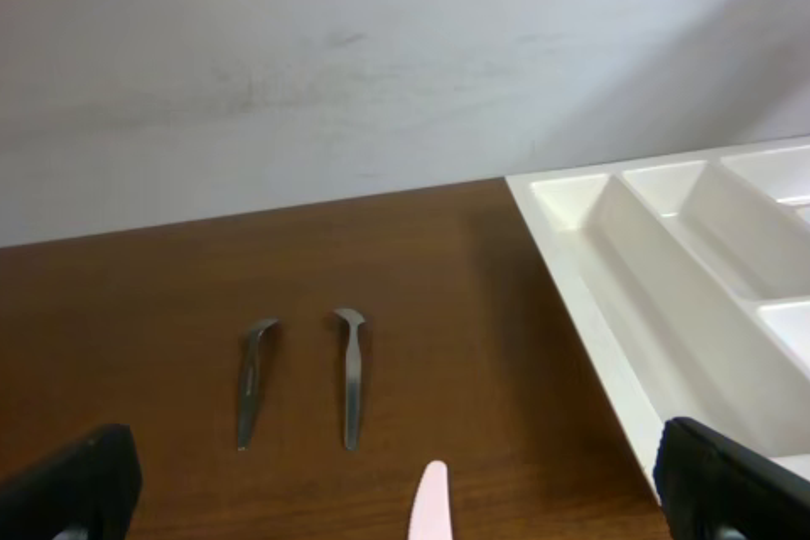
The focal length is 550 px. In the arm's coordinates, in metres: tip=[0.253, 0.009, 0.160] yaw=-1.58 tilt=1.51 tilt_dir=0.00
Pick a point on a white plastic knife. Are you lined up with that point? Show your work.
White plastic knife: pixel (431, 523)
Going straight down, the gripper lands: below the image
Gap right in the image ~ -0.007 m
Gap up in the image ~ 0.102 m
Image right, in the arm's axes = (cos(yaw), sin(yaw)) = (cos(-1.58), sin(-1.58)) = (-0.009, -1.000)
Image up, in the arm's axes = (-sin(yaw), cos(yaw)) = (1.000, -0.009)
Move = gap right * image right + gap up * image up = -0.007 * (-0.009, -1.000) + 0.102 * (1.000, -0.009) = (0.102, 0.006) m
New position = tip + move = (0.253, 0.009) + (0.102, 0.006) = (0.355, 0.015) m
Distance to move = sqrt(0.102**2 + 0.006**2) = 0.102 m
Lined up (within 0.02 m)? 0.102 >= 0.02, so no
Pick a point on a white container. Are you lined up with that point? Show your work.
White container: pixel (743, 257)
Going straight down, the gripper lands: below the image
Gap right in the image ~ 0.238 m
Gap up in the image ~ 0.292 m
Image right, in the arm's axes = (cos(yaw), sin(yaw)) = (cos(-1.58), sin(-1.58)) = (-0.009, -1.000)
Image up, in the arm's axes = (-sin(yaw), cos(yaw)) = (1.000, -0.009)
Move = gap right * image right + gap up * image up = 0.238 * (-0.009, -1.000) + 0.292 * (1.000, -0.009) = (0.290, -0.241) m
New position = tip + move = (0.253, 0.009) + (0.290, -0.241) = (0.543, -0.232) m
Distance to move = sqrt(0.290**2 + (-0.241)**2) = 0.377 m
Lined up (within 0.02 m)? 0.377 >= 0.02, so no
